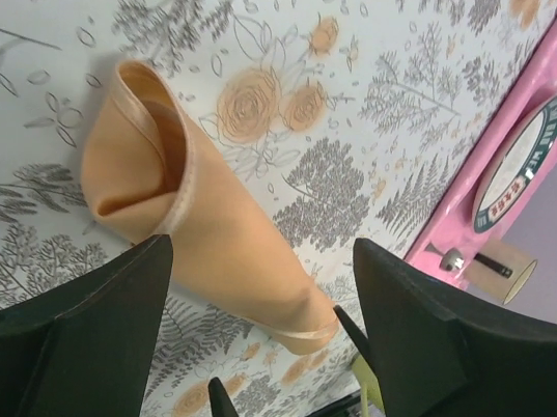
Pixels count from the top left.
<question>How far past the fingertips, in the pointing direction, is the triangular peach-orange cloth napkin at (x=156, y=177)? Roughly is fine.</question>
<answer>1 in along the approach axis.</answer>
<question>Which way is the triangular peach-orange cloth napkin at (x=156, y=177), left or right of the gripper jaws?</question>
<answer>For the triangular peach-orange cloth napkin at (x=156, y=177), it's left.</answer>
